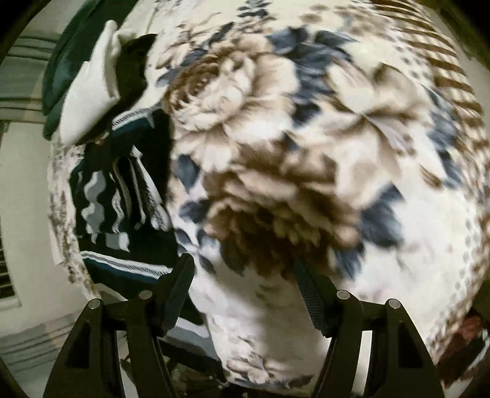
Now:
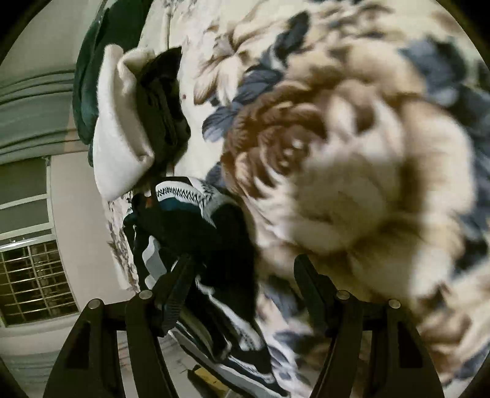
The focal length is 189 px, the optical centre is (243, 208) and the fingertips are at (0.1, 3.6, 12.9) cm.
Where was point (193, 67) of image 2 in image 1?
[161, 47]
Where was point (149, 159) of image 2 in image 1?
[116, 99]
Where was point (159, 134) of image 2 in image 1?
[126, 85]
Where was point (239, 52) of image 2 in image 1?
[191, 41]
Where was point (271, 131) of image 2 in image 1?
[194, 76]
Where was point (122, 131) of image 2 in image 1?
[104, 76]
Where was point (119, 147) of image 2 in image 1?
[98, 87]
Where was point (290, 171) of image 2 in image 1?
[198, 93]
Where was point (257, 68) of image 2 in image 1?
[196, 49]
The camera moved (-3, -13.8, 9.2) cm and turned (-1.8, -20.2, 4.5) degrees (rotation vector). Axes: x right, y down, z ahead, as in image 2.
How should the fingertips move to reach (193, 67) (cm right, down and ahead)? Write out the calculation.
In image 1: (161, 47)
Lens distortion: too large to triangulate
Depth ≈ 21.3 cm
Right of the camera ≈ -7.4 cm
Down from the camera ≈ -20.7 cm
From the fingertips = (right, down, depth) - fingertips = (-7.4, -20.7, 21.3) - (0.1, 3.6, 12.9) = (-7.5, -24.3, 8.4) cm
Would closing now pinch that exact spot? no
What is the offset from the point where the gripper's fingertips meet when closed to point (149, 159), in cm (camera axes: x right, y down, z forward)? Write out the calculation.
In image 1: (116, 99)
Lens distortion: too large to triangulate
Depth ≈ 24.1 cm
Right of the camera ≈ -13.5 cm
Down from the camera ≈ -6.9 cm
From the fingertips = (right, down, depth) - fingertips = (-13.5, -6.9, 24.1) - (0.1, 3.6, 12.9) = (-13.6, -10.5, 11.2) cm
Would closing now pinch that exact spot? no
